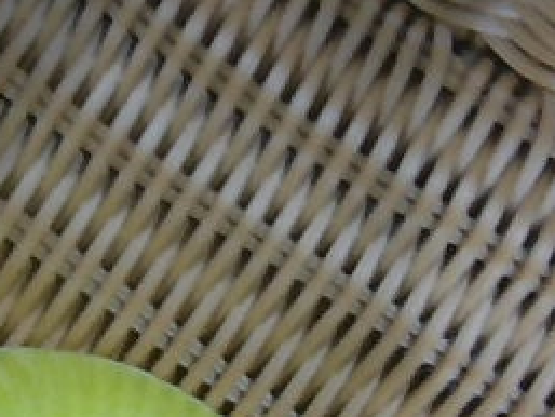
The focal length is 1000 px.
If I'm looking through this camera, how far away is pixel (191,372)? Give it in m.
0.176
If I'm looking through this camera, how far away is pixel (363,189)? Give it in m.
0.173
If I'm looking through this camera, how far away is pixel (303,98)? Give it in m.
0.170
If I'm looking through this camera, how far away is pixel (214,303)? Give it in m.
0.175
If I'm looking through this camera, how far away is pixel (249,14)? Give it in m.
0.169
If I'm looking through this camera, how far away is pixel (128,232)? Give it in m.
0.172
